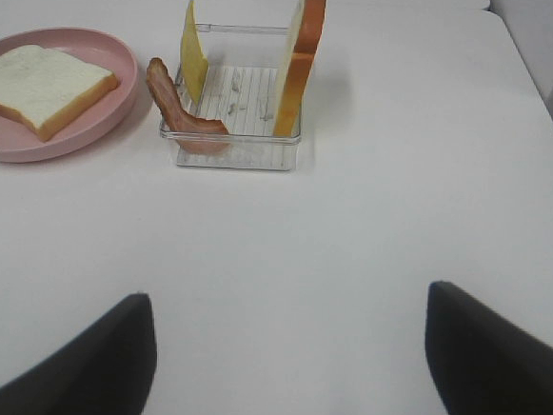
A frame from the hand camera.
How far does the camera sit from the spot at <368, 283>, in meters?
0.396 m

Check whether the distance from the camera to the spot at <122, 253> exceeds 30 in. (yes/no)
No

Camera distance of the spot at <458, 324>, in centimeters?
10.1 cm

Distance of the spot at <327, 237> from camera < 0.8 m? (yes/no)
Yes

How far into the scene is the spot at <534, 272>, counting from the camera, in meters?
0.404 m

